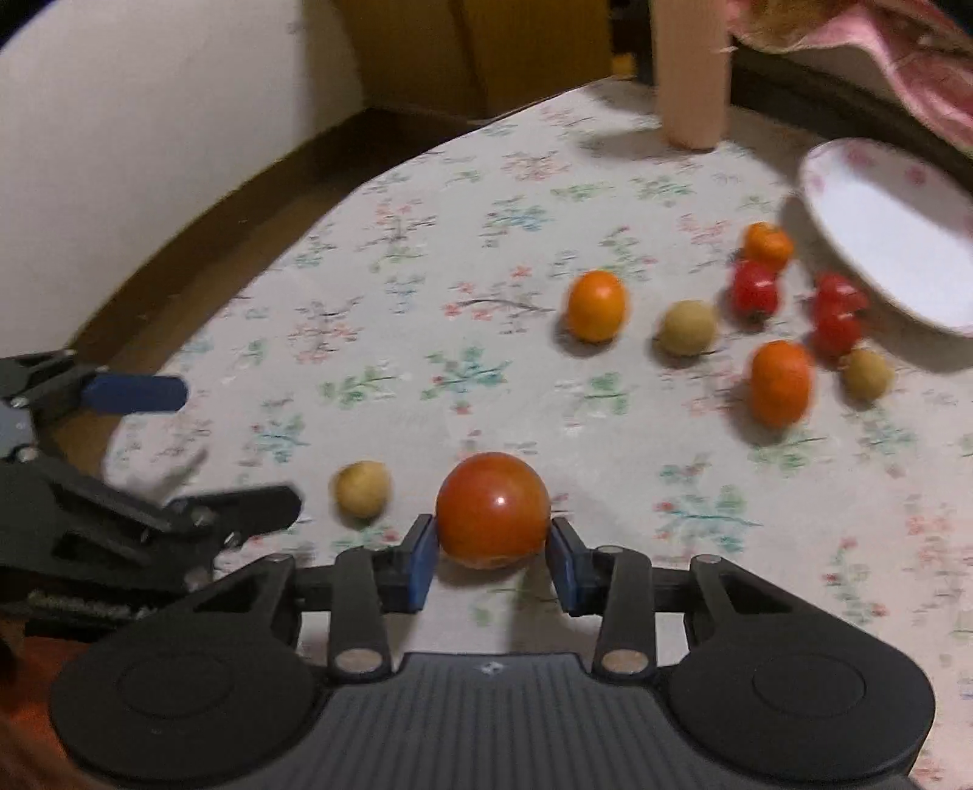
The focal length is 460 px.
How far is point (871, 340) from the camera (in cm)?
18.5
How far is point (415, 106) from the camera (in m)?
0.76
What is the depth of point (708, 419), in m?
0.19
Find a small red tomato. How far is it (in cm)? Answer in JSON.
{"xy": [754, 297], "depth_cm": 19.2}
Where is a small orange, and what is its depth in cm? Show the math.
Position in the image: (596, 311)
Endpoints: (567, 301), (626, 312)
Size in pixels = √((626 - 567)² + (312 - 301)²) = 60 px
Real size ≈ 2.8 cm
Depth = focal length × real size / size in pixels = 460 × 2.8 / 60 = 21.5 cm
